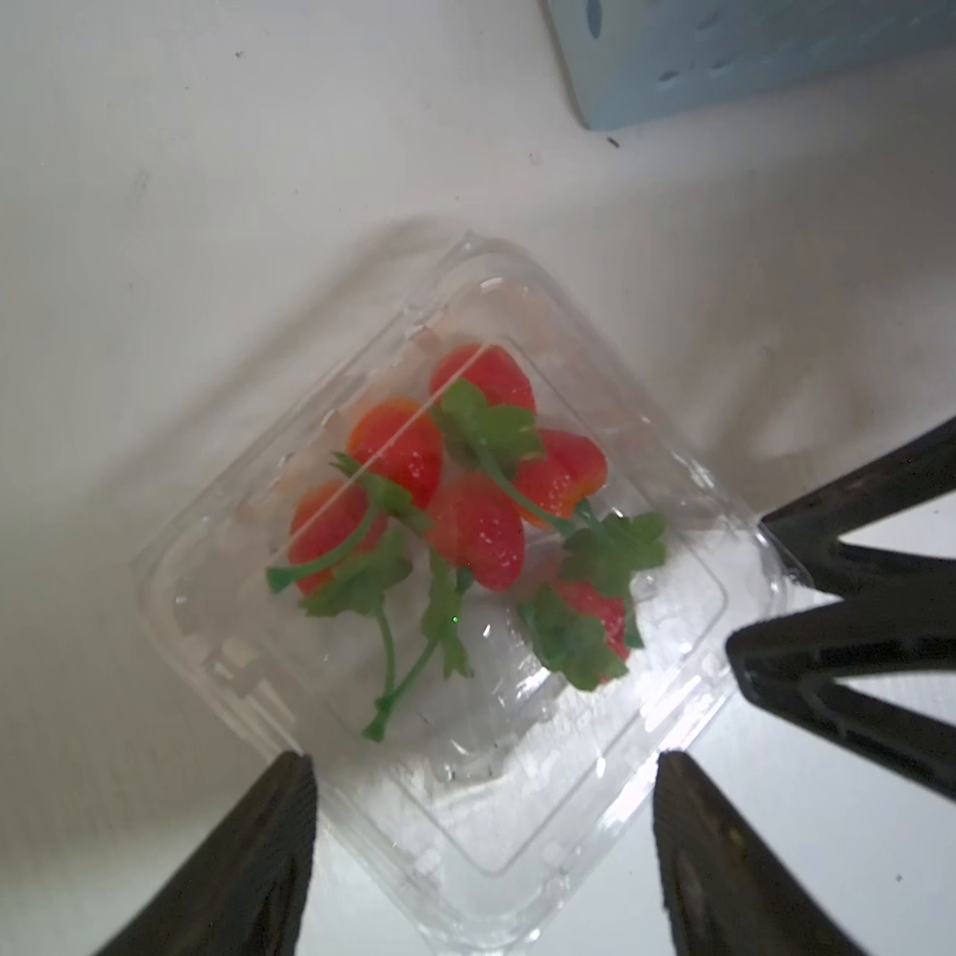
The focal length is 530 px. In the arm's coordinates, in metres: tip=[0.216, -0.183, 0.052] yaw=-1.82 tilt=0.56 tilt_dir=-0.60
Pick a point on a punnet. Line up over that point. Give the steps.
Punnet: at (675, 596)
Where the gripper would land: (456, 705)
Offset right in the image ≈ 0.058 m
Offset up in the image ≈ 0.023 m
Image right, in the arm's axes = (cos(yaw), sin(yaw)) = (cos(-1.82), sin(-1.82)) = (-0.247, -0.969)
Image up, in the arm's axes = (-sin(yaw), cos(yaw)) = (0.969, -0.247)
Move = offset right × image right + offset up × image up = 0.058 × (-0.247, -0.969) + 0.023 × (0.969, -0.247) = (0.008, -0.062) m
Goal = tip + move = (0.216, -0.183) + (0.008, -0.062) = (0.224, -0.245) m
Distance to move = √(0.008² + (-0.062)²) = 0.063 m
Lined up already (within 0.02 m)? 0.063 ≥ 0.02, so no
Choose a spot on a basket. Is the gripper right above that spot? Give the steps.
Basket: at (800, 49)
Where the gripper would land: (456, 705)
Offset right in the image ≈ 0.090 m
Offset up in the image ≈ 0.157 m
Image right, in the arm's axes = (cos(yaw), sin(yaw)) = (cos(-1.82), sin(-1.82)) = (-0.247, -0.969)
Image up, in the arm's axes = (-sin(yaw), cos(yaw)) = (0.969, -0.247)
Move = offset right × image right + offset up × image up = 0.090 × (-0.247, -0.969) + 0.157 × (0.969, -0.247) = (0.130, -0.126) m
Goal = tip + move = (0.216, -0.183) + (0.130, -0.126) = (0.346, -0.309) m
Distance to move = √(0.130² + (-0.126)²) = 0.181 m
Lined up (within 0.02 m)? 0.181 ≥ 0.02, so no
